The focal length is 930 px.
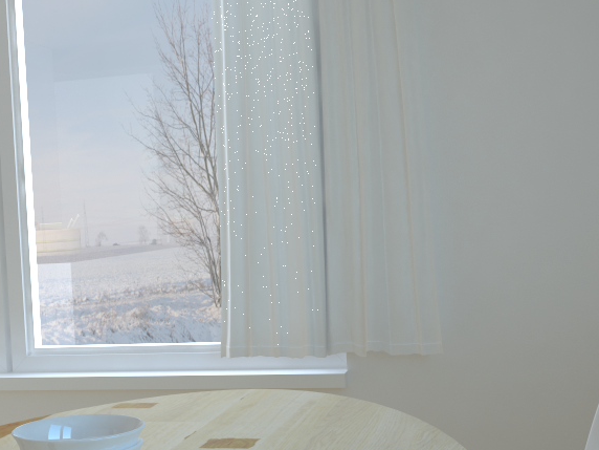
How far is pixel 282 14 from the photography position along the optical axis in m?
3.19

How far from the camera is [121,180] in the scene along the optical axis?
3548 millimetres

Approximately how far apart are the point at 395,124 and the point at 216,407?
1.51m

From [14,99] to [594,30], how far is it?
218 cm

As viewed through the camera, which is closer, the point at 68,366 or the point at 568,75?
the point at 568,75

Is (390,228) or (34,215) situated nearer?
(390,228)

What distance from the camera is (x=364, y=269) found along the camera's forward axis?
3.12 meters

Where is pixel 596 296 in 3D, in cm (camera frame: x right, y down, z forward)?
(98, 23, 306)

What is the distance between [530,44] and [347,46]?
61cm

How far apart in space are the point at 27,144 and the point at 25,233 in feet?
1.15

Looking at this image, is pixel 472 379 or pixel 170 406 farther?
pixel 472 379

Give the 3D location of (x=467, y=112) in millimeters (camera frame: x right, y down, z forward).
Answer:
(569, -380, 3137)

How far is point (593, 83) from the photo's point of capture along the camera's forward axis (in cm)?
304

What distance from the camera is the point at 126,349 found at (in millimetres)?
3548

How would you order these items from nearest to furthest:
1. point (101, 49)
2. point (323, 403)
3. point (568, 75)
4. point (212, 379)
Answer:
1. point (323, 403)
2. point (568, 75)
3. point (212, 379)
4. point (101, 49)

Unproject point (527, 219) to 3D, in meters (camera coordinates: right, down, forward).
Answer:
(0.76, -0.02, 3.10)

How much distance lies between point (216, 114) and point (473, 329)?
3.87 feet

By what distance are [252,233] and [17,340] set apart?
1.12 meters

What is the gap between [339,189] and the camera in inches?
125

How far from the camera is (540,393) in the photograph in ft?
10.2

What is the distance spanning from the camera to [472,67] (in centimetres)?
313

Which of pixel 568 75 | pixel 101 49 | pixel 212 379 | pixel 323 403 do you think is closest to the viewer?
pixel 323 403

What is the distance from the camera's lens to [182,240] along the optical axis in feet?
11.5
